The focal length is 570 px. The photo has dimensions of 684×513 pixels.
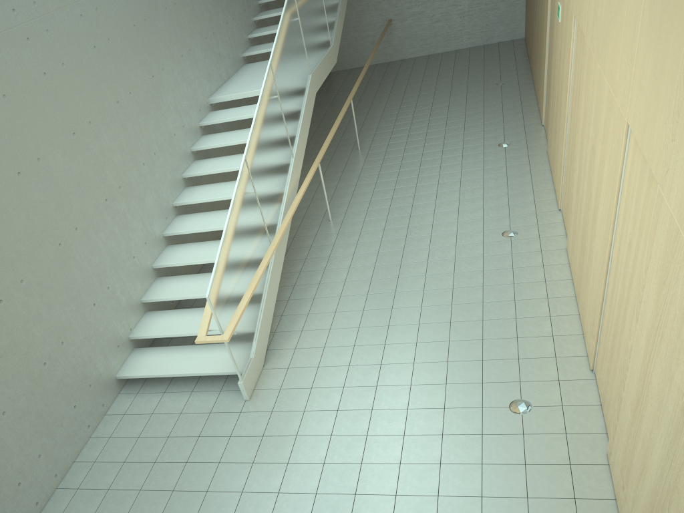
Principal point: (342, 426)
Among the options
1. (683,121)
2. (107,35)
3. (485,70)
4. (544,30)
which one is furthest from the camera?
(485,70)

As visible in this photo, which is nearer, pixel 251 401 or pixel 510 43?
pixel 251 401

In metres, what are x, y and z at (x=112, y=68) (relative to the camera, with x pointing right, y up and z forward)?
(-2.44, 3.81, 6.04)

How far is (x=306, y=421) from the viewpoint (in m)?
5.19

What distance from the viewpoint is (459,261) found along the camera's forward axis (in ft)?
21.9

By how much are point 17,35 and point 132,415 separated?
341 cm

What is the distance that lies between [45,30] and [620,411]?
232 inches

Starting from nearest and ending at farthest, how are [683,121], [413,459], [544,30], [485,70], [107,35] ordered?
[683,121] → [413,459] → [107,35] → [544,30] → [485,70]

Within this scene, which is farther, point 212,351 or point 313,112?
point 313,112

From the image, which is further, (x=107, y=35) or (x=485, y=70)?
(x=485, y=70)

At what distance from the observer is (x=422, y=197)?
8102 mm

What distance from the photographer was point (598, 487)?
13.4 ft

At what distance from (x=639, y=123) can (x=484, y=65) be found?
10.8 metres

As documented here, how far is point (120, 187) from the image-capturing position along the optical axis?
6.15m

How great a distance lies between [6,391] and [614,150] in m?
4.96

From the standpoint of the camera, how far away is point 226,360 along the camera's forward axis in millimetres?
5833

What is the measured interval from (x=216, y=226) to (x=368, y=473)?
389 cm

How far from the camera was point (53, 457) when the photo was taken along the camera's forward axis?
517 cm

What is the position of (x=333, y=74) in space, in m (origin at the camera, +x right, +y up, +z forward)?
(-0.21, 8.78, 14.15)

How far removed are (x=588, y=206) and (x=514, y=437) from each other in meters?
2.16

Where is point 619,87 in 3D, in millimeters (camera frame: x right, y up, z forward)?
(1821, 2221, 3724)

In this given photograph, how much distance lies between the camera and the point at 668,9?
2.70 meters

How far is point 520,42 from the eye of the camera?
42.5 feet
